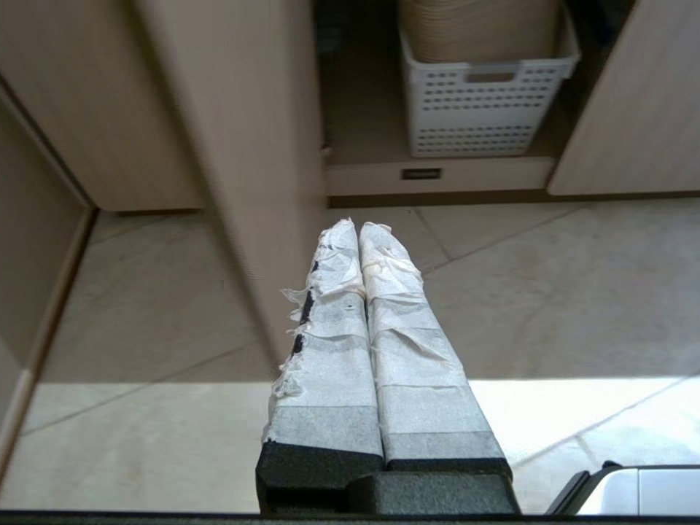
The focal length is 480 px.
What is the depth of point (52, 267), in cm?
84.9
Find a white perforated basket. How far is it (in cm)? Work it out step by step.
Position in the image: (477, 103)
Endpoints: (406, 101), (563, 79)
Apparent span = sqrt((563 - 406)**2 + (101 - 79)**2) = 159 px
Real span ~ 24.4 cm
Depth = focal length * real span / apparent span = 480 * 24.4 / 159 = 73.7 cm
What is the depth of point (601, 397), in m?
0.707
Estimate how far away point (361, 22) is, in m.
1.163
